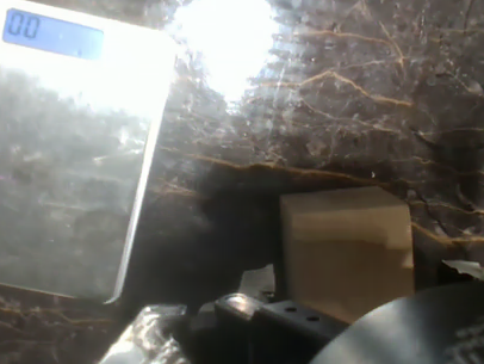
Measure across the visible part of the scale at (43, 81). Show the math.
Physical size: about 12.5 cm
Edges: (0, 283), (58, 8)
Size in the image = sqrt((58 - 0)^2 + (283 - 8)^2) = 281 px
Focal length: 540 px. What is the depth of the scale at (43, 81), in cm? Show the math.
Distance = focal length * physical size / size in the image = 540 * 12.5 / 281 = 24.0 cm
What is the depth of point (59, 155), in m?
0.242
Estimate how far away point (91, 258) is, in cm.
24.5
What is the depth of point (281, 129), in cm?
25.8
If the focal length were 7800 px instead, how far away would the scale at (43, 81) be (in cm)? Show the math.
Distance = focal length * physical size / size in the image = 7800 * 12.5 / 281 = 347.0 cm
